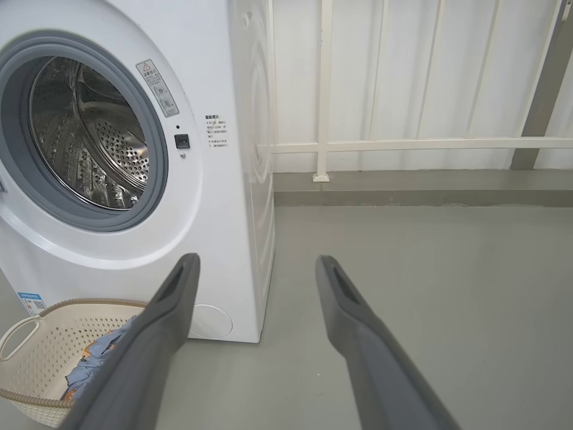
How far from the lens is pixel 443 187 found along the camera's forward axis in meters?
1.222

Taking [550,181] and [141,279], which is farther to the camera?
[550,181]

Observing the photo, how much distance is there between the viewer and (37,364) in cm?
50.8

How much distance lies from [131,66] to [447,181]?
1.225 metres

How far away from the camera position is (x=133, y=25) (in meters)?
0.357

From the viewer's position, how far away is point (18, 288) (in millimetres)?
580

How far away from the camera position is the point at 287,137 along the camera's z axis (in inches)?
48.90

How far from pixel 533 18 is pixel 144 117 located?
1.314 m

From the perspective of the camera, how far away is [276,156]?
1.308 meters

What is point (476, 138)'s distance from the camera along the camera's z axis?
120.5cm

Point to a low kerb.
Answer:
[452, 190]

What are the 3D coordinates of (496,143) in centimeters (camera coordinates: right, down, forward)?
(79.1, -27.0, 120.5)

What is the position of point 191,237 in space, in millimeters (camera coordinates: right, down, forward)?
(-161, 39, 487)

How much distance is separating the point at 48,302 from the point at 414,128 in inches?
52.07

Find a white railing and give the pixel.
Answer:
[434, 144]

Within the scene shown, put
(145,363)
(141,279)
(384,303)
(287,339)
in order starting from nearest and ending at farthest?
(145,363) < (141,279) < (287,339) < (384,303)

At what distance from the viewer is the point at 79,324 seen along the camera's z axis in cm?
57.8

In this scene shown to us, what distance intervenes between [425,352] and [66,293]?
75.7cm

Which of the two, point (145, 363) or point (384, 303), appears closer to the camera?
point (145, 363)
